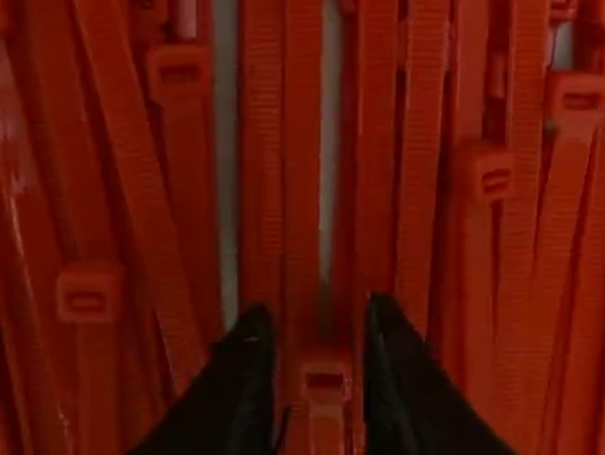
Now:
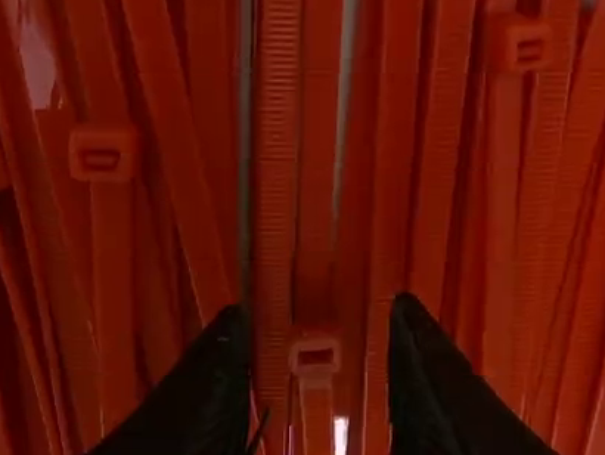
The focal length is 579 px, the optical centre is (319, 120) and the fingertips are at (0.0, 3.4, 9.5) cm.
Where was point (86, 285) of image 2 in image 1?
[71, 422]
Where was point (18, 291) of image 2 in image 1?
[3, 432]
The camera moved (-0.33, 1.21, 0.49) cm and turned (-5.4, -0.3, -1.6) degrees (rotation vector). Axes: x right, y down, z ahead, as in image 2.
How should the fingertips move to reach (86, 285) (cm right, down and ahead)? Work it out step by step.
Match in image 1: (71, 422)
Lens distortion: small
Corrected for the turn = (71, 422) rotated by (5.4, 0.3, 1.6) degrees = (78, 349)
Shift in y = 349 - 285 = 64 px
Pixels from centre = 349 - 120 = 229 px
Depth = (focal length × move down - pixels from centre × move ahead) / shift = (579 × 1.21 - 229 × 0.49) / 64 = (700.59 - 112.21) / 64 = 588.38 / 64 = 9.2 cm
Right of the camera = (x - centre x) × depth / focal length = (86 - 319) × 9.2 / 579 = -3.7 cm
Down from the camera = (y - centre y) × depth / focal length = (285 - 120) × 9.2 / 579 = 2.6 cm
Offset = (right, down, depth) - fingertips = (-3.7, 2.6, 9.2) - (0.0, 3.4, 9.5) = (-3.7, -0.8, -0.3) cm
Is that point where the fingertips would close? maybe
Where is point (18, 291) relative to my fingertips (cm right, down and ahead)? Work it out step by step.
Match in image 1: (3, 432)
Lens distortion: small
Corrected for the turn = (3, 432) rotated by (5.4, 0.3, 1.6) degrees = (13, 356)
Shift in y = 356 - 291 = 65 px
Pixels from centre = 356 - 120 = 236 px
Depth = (focal length × move down - pixels from centre × move ahead) / shift = (579 × 1.21 - 236 × 0.49) / 65 = (700.59 - 115.64) / 65 = 584.95 / 65 = 9.0 cm
Right of the camera = (x - centre x) × depth / focal length = (18 - 319) × 9.0 / 579 = -4.7 cm
Down from the camera = (y - centre y) × depth / focal length = (291 - 120) × 9.0 / 579 = 2.7 cm
Offset = (right, down, depth) - fingertips = (-4.7, 2.7, 9.0) - (0.0, 3.4, 9.5) = (-4.7, -0.7, -0.5) cm
Is that point where the fingertips would close? maybe
